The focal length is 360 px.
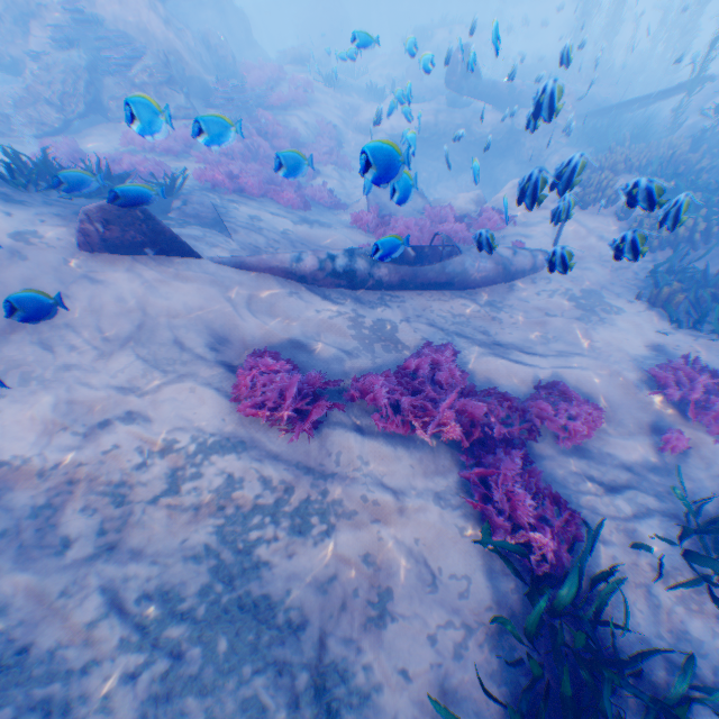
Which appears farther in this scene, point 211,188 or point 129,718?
point 211,188

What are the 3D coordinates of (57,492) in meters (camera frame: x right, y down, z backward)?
(-3.52, 1.55, -4.20)

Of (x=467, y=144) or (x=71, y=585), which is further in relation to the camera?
(x=467, y=144)

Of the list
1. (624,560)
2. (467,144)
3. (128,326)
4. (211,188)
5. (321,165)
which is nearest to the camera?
(624,560)

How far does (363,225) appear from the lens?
417 inches

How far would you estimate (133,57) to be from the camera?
44.6 feet

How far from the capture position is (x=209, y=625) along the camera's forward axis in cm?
371

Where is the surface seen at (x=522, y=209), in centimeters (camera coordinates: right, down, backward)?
(520, -477, -1144)

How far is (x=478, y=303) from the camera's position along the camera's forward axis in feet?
27.8

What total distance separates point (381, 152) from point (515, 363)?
4832 millimetres

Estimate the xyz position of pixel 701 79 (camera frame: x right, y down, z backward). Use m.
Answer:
(12.47, -10.22, -13.10)

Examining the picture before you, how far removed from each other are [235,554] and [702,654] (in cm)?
522

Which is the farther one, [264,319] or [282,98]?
[282,98]

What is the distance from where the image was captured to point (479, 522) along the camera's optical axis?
482cm

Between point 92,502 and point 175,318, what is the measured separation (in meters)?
2.88

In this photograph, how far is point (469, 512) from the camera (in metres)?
4.90

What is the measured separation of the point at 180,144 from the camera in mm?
12695

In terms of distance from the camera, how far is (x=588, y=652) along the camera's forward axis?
380 cm

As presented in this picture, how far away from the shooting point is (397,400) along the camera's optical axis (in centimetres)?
553

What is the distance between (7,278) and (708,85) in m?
27.9

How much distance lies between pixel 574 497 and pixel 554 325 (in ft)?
13.3

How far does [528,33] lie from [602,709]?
58.3 metres

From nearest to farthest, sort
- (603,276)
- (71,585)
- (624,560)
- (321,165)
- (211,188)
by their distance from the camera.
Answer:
(71,585)
(624,560)
(603,276)
(211,188)
(321,165)
